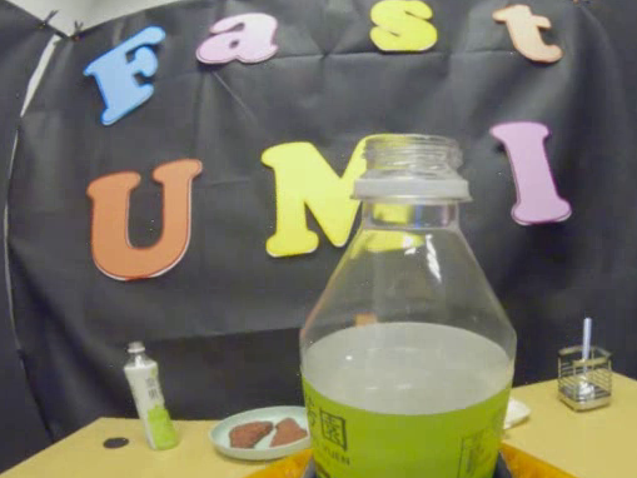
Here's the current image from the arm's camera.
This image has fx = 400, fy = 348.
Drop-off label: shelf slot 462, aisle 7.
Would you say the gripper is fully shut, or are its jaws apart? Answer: Its jaws appear to be apart, closed only as far as the bottle between them allows.
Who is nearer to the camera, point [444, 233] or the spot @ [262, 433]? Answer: The nearer one is point [444, 233].
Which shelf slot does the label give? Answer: Slot 462.
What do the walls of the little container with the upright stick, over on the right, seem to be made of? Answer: They seem to be made of metal wire.
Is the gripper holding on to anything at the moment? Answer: It appears to be holding a clear plastic bottle with a green label.
